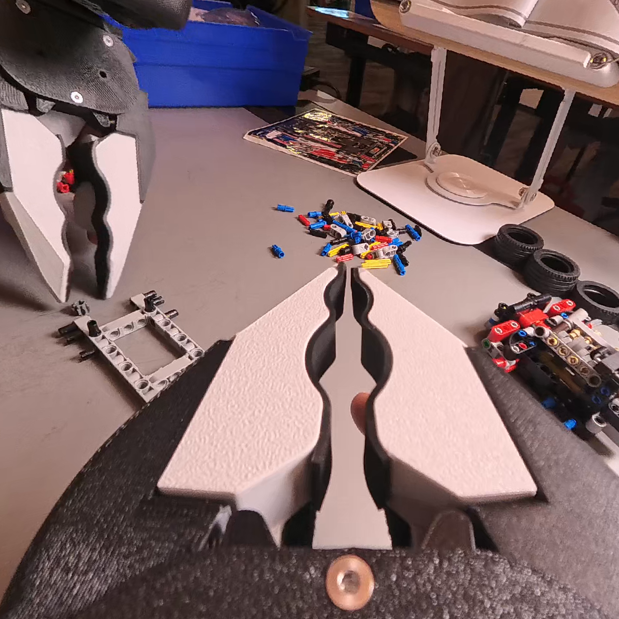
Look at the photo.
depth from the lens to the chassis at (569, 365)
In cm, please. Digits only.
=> 22.2
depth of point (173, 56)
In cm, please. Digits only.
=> 50.9
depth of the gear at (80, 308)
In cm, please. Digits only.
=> 25.7
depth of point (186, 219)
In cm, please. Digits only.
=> 35.4
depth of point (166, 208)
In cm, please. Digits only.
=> 36.2
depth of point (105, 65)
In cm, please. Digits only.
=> 24.4
